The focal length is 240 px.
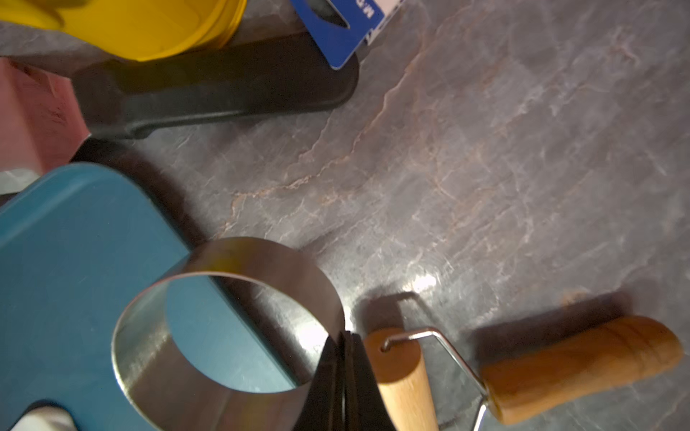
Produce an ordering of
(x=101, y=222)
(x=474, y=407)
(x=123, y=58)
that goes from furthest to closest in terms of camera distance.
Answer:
1. (x=474, y=407)
2. (x=101, y=222)
3. (x=123, y=58)

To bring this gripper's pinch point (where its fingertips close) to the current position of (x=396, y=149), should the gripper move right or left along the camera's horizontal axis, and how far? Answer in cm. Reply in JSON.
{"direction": "right", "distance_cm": 3.2}

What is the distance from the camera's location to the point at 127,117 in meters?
0.11

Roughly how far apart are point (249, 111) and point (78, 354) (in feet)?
0.60

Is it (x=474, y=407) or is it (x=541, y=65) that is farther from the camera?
(x=474, y=407)

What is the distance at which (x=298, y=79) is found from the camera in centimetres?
11.6

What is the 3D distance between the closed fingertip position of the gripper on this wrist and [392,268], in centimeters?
6.8

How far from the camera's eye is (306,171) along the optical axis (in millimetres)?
139

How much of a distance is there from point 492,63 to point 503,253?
0.10 metres

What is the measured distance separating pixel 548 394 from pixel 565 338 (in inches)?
1.55

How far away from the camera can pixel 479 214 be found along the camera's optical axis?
0.483 feet

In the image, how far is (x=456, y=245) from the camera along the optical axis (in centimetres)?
15.1

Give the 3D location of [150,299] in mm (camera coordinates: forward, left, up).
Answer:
(92, 72, -31)

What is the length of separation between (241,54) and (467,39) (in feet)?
0.38

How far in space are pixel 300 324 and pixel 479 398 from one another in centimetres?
14.2

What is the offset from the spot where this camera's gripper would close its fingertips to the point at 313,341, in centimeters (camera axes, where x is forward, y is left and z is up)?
(6.6, 1.8, -3.0)

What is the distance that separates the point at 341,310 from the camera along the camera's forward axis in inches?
3.83

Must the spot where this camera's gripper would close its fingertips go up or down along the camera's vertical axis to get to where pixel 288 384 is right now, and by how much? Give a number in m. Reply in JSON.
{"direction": "down", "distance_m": 0.057}

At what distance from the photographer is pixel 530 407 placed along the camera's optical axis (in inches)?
5.54

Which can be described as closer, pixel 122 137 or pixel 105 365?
pixel 122 137

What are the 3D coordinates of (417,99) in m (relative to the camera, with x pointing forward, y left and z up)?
(0.133, -0.042, 0.057)

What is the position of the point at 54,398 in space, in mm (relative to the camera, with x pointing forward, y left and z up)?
(160, 190, -116)

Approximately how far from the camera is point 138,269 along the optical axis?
144 millimetres

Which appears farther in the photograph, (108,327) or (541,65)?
(108,327)

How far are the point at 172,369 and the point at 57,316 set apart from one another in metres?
0.11

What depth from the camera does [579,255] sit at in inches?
6.10

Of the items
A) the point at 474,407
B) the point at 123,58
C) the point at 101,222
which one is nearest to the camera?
the point at 123,58
